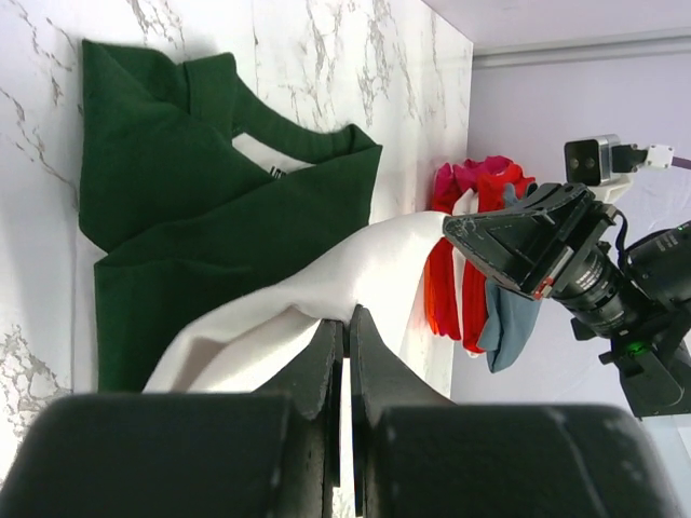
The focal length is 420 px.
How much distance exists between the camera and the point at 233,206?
0.780ft

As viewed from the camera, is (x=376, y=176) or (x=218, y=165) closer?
(x=218, y=165)

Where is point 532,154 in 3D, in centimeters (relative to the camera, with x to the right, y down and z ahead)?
(31.2, -18.3, 72.5)

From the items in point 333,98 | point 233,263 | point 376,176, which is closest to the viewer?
point 233,263

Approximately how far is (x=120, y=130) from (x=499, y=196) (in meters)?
0.417

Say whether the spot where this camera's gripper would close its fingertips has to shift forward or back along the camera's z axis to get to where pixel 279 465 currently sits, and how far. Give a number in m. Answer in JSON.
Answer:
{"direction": "back", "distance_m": 0.117}

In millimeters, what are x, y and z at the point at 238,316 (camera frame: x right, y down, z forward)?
(-49, 24, 181)

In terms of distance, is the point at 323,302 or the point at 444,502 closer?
the point at 444,502

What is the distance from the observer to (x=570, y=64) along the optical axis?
0.668 metres

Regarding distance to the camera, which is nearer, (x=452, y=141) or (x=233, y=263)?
(x=233, y=263)

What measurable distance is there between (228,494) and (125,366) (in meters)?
0.194

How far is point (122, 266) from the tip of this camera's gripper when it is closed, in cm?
10.9

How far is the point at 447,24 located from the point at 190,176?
473 millimetres

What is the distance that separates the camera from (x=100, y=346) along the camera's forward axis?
186 millimetres

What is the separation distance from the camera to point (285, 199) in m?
0.276

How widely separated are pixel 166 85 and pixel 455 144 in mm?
513

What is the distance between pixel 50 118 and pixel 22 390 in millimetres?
106

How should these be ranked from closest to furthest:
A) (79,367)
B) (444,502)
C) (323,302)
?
(444,502), (323,302), (79,367)

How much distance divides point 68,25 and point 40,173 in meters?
0.059

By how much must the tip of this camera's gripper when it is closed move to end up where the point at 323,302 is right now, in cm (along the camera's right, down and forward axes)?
(-0.8, -0.5, -0.8)

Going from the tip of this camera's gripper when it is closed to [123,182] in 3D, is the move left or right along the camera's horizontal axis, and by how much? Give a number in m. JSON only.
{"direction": "left", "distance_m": 0.097}

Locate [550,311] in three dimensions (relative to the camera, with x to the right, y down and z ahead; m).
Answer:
(0.360, 0.092, 0.764)

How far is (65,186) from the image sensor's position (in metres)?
0.168

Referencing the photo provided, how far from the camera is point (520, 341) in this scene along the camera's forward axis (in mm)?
553

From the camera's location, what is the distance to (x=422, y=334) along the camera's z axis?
0.615 meters

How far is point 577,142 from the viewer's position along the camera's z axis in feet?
1.233

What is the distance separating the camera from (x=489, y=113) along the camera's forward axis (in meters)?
0.744
